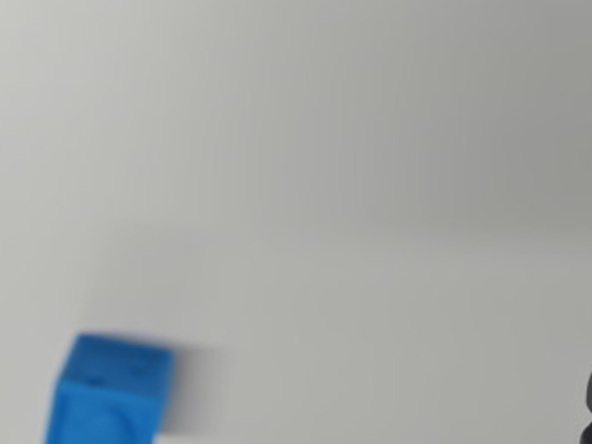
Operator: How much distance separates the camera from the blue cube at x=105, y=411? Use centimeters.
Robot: 44.2 centimeters.
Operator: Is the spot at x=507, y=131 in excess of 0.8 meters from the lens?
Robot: No.
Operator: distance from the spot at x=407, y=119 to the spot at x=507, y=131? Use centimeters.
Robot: 5.1 centimeters.
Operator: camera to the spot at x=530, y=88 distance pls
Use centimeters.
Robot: 44.5 centimeters.
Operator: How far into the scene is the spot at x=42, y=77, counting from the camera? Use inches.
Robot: 17.0 inches.
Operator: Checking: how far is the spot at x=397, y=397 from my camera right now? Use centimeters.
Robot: 50.2 centimeters.
